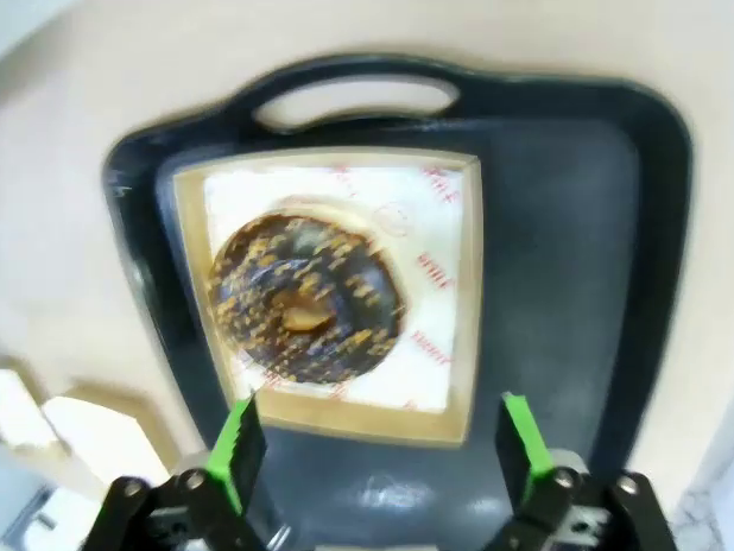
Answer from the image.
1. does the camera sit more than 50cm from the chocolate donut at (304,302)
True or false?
False.
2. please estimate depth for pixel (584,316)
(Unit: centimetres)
I'd say 20cm.
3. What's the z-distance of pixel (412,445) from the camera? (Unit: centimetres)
I'd estimate 26cm.
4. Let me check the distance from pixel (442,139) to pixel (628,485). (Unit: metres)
It's about 0.15m.
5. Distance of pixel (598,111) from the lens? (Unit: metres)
Pixel (598,111) sits about 0.15m away.
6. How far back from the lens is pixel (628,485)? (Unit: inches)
Its depth is about 3in.
